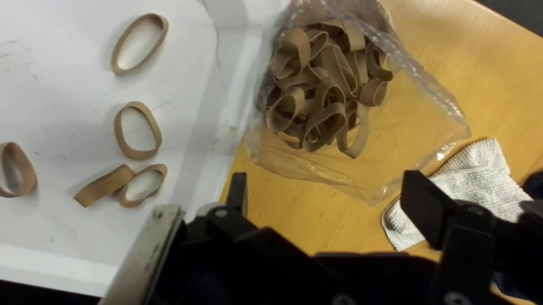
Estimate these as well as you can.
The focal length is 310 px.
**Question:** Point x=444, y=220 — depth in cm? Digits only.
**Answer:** 12.5

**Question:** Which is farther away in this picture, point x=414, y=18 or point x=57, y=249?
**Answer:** point x=414, y=18

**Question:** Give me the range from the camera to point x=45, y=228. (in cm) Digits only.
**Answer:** 30.2

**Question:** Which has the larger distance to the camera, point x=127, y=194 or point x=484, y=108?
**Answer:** point x=484, y=108

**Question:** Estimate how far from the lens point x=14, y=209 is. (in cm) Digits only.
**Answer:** 29.0

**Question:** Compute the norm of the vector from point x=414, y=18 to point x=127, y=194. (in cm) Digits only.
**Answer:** 40.4

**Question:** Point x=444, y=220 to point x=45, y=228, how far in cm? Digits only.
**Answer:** 34.1

